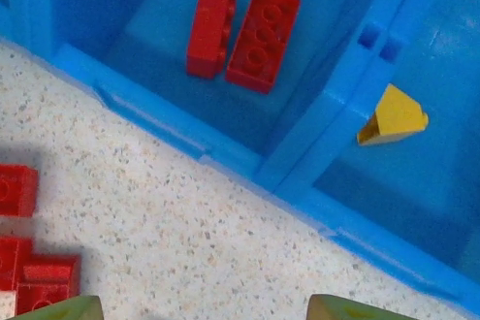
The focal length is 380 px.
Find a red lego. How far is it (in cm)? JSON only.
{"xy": [215, 7], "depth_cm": 23.7}
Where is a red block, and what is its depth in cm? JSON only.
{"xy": [263, 38], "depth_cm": 24.8}
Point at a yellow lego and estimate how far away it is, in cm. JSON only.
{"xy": [399, 116], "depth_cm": 23.1}
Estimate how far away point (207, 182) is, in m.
0.26
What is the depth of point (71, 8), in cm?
19.9
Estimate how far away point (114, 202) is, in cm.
25.3
